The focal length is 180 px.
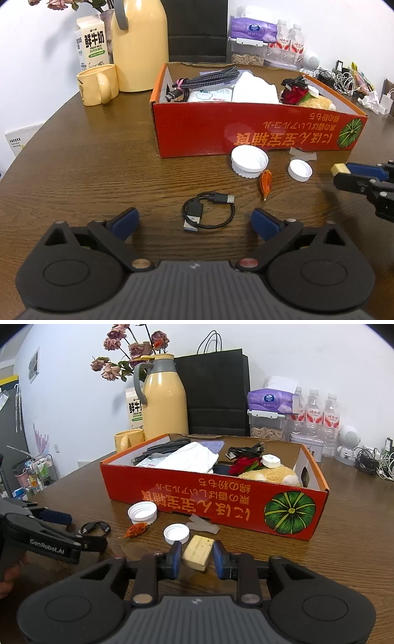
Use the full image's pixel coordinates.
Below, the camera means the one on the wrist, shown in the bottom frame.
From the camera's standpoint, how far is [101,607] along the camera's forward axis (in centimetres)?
4.7

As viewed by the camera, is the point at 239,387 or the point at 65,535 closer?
the point at 65,535

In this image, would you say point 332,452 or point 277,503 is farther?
point 332,452

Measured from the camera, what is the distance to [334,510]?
246 millimetres

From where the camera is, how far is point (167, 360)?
1.333ft

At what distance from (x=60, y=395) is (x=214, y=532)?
5.101ft

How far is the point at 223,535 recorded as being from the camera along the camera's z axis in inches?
8.58

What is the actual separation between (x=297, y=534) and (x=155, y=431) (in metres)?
0.454

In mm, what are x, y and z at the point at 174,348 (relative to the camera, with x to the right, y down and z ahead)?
(-92, -625, 545)

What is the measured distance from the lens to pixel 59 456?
1280mm

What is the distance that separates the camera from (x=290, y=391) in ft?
1.358

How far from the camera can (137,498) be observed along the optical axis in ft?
0.885

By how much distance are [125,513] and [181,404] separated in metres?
0.371

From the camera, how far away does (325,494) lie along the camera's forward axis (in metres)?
0.157

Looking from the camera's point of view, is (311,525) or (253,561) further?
(311,525)

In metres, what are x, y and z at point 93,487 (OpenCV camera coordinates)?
(-0.235, -0.032, 0.363)

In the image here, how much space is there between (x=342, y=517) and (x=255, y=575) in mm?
261
